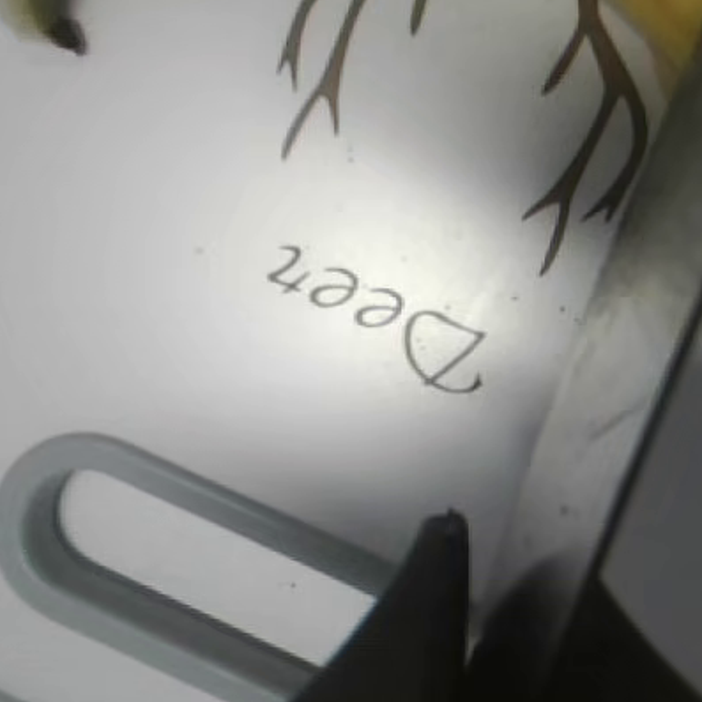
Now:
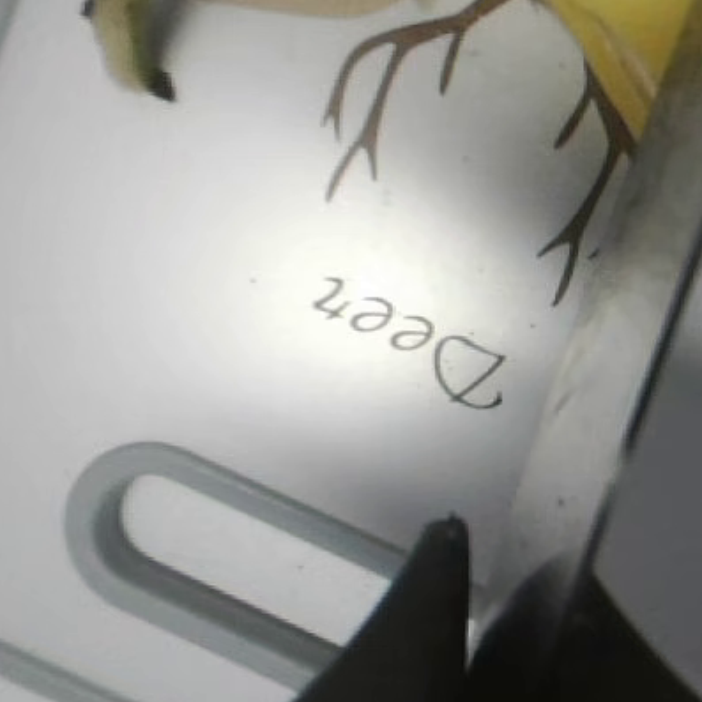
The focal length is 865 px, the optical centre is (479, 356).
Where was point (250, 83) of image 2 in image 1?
[192, 23]
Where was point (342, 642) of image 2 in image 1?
[307, 658]
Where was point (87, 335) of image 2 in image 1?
[15, 313]
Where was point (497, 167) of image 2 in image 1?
[476, 117]
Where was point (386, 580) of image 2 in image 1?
[360, 588]
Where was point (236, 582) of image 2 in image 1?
[188, 591]
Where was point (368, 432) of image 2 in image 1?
[333, 421]
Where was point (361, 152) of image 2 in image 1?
[321, 103]
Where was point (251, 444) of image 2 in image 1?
[202, 436]
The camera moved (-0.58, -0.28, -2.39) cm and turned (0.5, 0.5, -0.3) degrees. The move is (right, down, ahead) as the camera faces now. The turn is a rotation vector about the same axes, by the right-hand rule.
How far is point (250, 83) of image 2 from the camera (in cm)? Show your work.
In image 1: (192, 23)
Lens distortion: small
With the camera's turn undone = (192, 23) rotated by (-0.5, -0.5, 0.3) degrees = (186, 29)
Parallax in x = 186 - 250 = -64 px
Pixels from centre = 186 - 479 = -293 px
Depth = (focal length × move right - pixels from centre × move ahead) / parallax = (865 × (-0.58) - (-293) × (-2.39)) / (-64) = (-501.7 - 700.27) / (-64) = -1201.97 / (-64) = 18.8 cm
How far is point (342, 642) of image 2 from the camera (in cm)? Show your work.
In image 1: (307, 658)
Lens distortion: small
With the camera's turn undone = (307, 658) rotated by (-0.5, -0.5, 0.3) degrees = (297, 666)
Parallax in x = 297 - 342 = -45 px
Pixels from centre = 297 - 479 = -182 px
Depth = (focal length × move right - pixels from centre × move ahead) / parallax = (865 × (-0.58) - (-182) × (-2.39)) / (-45) = (-501.7 - 434.98) / (-45) = -936.68 / (-45) = 20.8 cm
